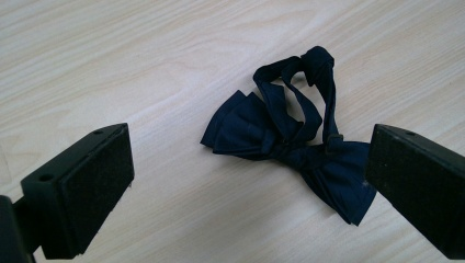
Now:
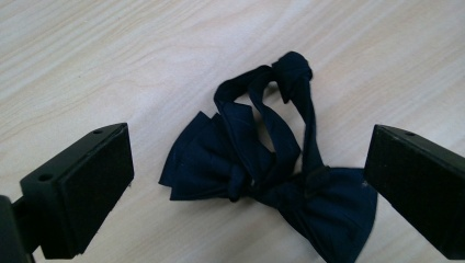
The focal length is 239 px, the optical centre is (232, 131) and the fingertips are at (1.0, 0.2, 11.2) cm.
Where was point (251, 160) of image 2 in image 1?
[283, 124]
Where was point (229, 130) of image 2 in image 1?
[266, 102]
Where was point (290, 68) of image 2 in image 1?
[316, 57]
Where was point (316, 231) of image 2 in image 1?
[331, 188]
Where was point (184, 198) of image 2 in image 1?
[224, 153]
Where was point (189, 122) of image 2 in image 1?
[228, 97]
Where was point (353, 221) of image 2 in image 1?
[362, 184]
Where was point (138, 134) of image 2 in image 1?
[184, 104]
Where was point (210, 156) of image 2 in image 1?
[246, 123]
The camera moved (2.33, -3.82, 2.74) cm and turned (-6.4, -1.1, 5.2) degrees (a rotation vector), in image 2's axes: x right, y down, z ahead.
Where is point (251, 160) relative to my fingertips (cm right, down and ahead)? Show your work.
Same point in image 1: (283, 124)
Lens distortion: small
Corrected for the turn = (283, 124) rotated by (6.4, 1.1, -5.2) degrees = (286, 92)
Parallax in y = 92 - 160 = -68 px
Pixels from centre = 92 - 131 = -39 px
Depth = (focal length * move down - pixels from centre * move ahead) / parallax = (239 * (-3.82) - (-39) * 2.74) / (-68) = (-912.98 - (-106.86)) / (-68) = -806.12 / (-68) = 11.9 cm
Right of the camera = (x - centre x) * depth / focal length = (251 - 232) * 11.9 / 239 = 0.9 cm
Down from the camera = (y - centre y) * depth / focal length = (160 - 131) * 11.9 / 239 = 1.4 cm
From the fingertips = (right, down, depth) - fingertips = (0.9, 1.4, 11.9) - (1.0, 0.2, 11.2) = (-0.1, 1.2, 0.7) cm
Between the fingers? maybe
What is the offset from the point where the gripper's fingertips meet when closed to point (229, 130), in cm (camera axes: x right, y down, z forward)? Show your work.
Same point in image 1: (266, 102)
Lens distortion: small
Corrected for the turn = (266, 102) rotated by (6.4, 1.1, -5.2) degrees = (267, 71)
Parallax in y = 71 - 130 = -59 px
Pixels from centre = 71 - 131 = -60 px
Depth = (focal length * move down - pixels from centre * move ahead) / parallax = (239 * (-3.82) - (-60) * 2.74) / (-59) = (-912.98 - (-164.4)) / (-59) = -748.58 / (-59) = 12.7 cm
Right of the camera = (x - centre x) * depth / focal length = (229 - 232) * 12.7 / 239 = -0.2 cm
Down from the camera = (y - centre y) * depth / focal length = (130 - 131) * 12.7 / 239 = -0.1 cm
From the fingertips = (right, down, depth) - fingertips = (-0.2, -0.1, 12.7) - (1.0, 0.2, 11.2) = (-1.2, -0.3, 1.5) cm
Between the fingers? no
